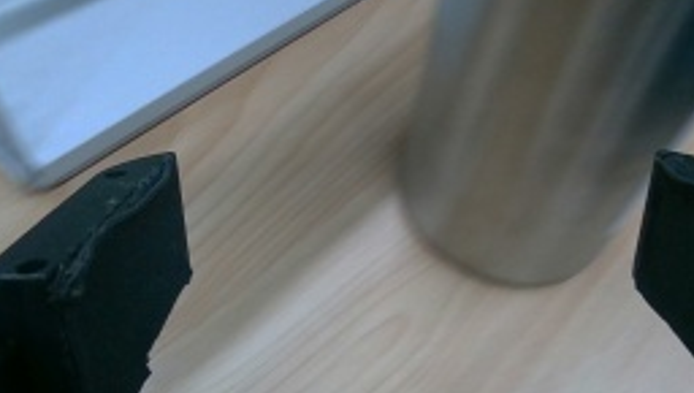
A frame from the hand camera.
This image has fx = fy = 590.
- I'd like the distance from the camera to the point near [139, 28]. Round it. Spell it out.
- Twenty-seven centimetres.
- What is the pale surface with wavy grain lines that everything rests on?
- A wooden tabletop
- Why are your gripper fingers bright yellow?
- They aren't yellow; my gripper fingers are black.
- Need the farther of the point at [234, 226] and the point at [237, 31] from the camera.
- The point at [237, 31].
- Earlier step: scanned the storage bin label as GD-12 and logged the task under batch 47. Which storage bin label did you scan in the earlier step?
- GD-12
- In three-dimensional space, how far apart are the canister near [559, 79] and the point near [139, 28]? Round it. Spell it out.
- Nineteen centimetres.
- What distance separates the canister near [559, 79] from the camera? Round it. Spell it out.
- Fifteen centimetres.
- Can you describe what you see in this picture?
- Between my two black gripper fingers is a light wood-grain surface with a blurry metallic cylinder standing on it and part of a pale, flat, straight-edged object at the upper left.
